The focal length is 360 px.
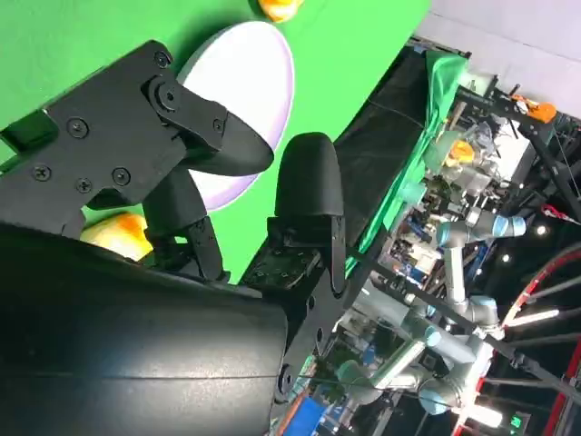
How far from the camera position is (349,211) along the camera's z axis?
0.962 m

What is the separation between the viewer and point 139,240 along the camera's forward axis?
27.5 centimetres

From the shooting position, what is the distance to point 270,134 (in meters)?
0.378
